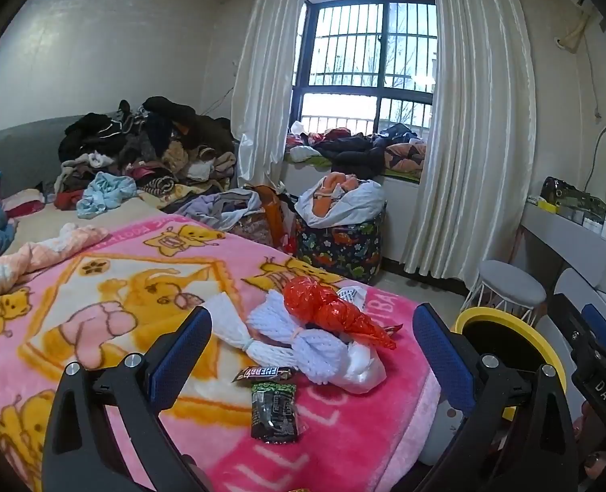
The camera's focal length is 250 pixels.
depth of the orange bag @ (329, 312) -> It's roughly 26.2 cm from the lens.
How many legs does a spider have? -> Eight
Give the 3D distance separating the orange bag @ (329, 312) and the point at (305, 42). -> Roughly 300.6 cm in a straight line.
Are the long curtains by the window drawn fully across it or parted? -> The curtains are parted, leaving the window uncovered in the middle.
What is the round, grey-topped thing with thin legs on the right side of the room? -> A stool
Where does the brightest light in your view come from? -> Daylight through the window
